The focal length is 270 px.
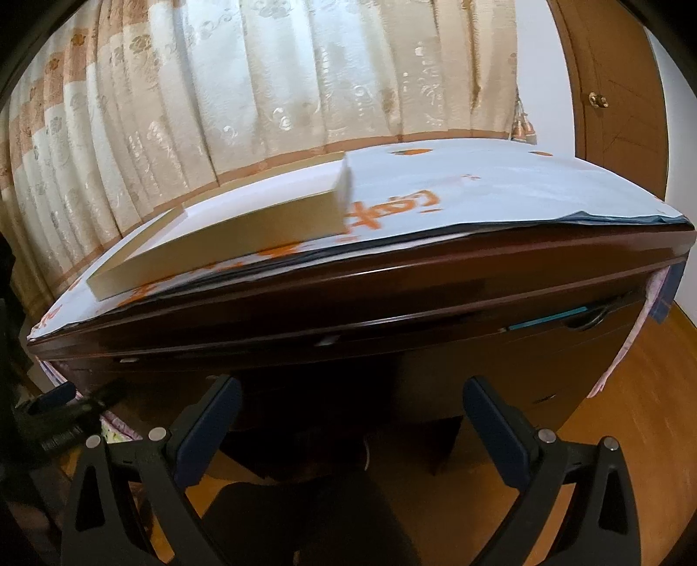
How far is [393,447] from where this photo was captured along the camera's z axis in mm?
701

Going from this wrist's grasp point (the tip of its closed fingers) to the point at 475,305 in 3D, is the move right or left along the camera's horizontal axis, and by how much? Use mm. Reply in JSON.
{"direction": "right", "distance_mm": 74}

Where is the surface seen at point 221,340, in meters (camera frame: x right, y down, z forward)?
(-0.090, 0.027, 0.170)

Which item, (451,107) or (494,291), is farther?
(451,107)

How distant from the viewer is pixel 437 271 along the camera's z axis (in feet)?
0.451

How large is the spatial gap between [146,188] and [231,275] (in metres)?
0.754

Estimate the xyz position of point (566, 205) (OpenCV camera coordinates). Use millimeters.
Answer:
(151, -67, 138)

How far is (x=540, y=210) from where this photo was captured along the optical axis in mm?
136

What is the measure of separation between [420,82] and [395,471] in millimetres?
994

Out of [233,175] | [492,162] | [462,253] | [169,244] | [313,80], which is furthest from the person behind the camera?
[233,175]

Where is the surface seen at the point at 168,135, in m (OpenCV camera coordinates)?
(-0.490, -0.440, 0.495)

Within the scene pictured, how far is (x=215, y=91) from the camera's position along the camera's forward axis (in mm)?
444

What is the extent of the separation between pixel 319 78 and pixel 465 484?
107.3 centimetres

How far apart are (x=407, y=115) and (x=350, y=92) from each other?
0.142m

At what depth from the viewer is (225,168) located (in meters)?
0.588

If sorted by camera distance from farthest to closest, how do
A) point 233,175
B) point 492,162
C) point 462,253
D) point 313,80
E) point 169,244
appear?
point 233,175 > point 313,80 > point 492,162 > point 169,244 > point 462,253

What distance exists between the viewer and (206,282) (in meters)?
0.152

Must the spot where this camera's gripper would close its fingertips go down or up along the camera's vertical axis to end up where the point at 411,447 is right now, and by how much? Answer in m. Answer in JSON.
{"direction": "down", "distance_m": 0.390}

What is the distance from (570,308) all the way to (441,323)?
114 mm

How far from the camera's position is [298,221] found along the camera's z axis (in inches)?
6.15

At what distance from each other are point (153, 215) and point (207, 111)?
358 mm

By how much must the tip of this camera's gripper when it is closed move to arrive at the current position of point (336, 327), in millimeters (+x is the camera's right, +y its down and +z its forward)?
(-11, -20, 33)

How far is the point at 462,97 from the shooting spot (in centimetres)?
47.0

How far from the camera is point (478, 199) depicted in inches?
6.46

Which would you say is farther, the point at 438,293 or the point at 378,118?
the point at 378,118

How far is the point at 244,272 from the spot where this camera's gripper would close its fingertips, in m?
0.085
